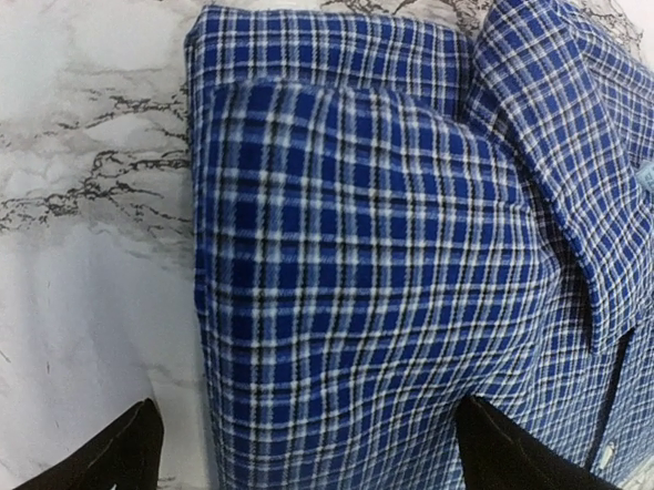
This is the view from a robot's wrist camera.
Q: The gripper needs to line up with the cloth at <423, 210>; what side-to-side move does that take?
A: 0.8 in to the right
Q: To aim the TCP right at the cloth at <423, 210>, is that up or down in the image?
A: Up
Q: How far is the cloth at <423, 210> from me, looking through this camera?
A: 2.7 in
